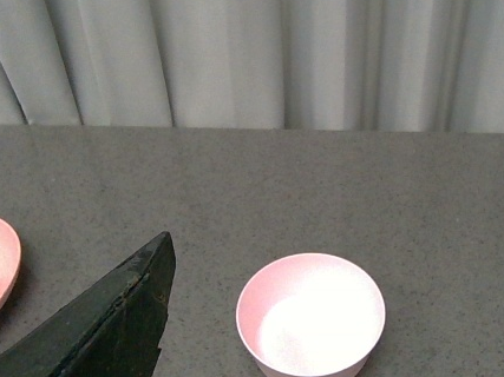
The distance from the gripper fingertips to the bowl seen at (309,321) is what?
roughly 354 mm
